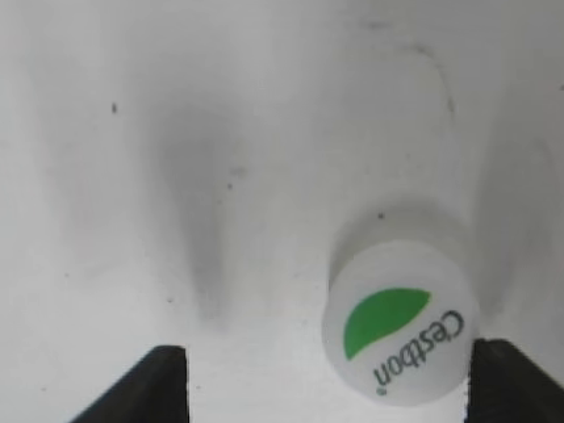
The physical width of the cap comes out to 2.8 cm.
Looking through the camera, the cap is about 11.7 cm away.
